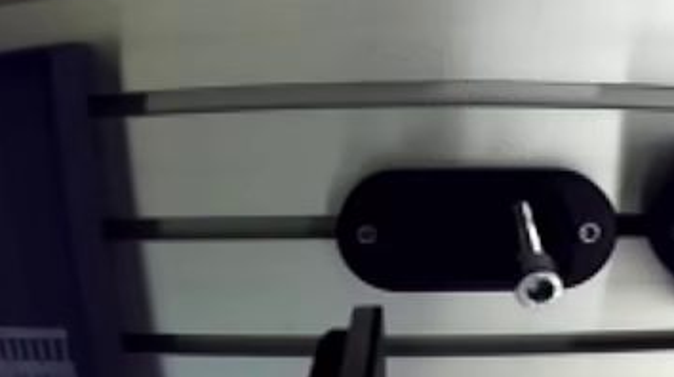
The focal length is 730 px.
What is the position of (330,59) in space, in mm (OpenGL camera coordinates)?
(-3, 47, -264)

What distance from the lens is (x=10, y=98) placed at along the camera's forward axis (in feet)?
0.901

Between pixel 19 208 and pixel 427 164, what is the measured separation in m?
0.167

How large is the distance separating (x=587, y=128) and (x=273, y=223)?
12.6cm

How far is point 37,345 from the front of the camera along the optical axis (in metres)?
0.297

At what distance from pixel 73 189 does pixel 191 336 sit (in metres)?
0.083

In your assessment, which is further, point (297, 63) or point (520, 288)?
point (297, 63)

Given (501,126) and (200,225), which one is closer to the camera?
(501,126)

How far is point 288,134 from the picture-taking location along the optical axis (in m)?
0.273

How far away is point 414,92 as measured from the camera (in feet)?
0.886

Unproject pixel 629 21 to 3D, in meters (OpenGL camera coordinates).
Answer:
(0.106, 0.063, -0.249)

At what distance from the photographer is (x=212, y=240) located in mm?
284

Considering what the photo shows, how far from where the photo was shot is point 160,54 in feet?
0.885

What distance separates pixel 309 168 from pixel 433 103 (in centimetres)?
5.2

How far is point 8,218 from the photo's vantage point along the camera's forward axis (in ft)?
0.938

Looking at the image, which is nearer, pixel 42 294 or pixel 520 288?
pixel 520 288

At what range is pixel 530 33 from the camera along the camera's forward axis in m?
0.254
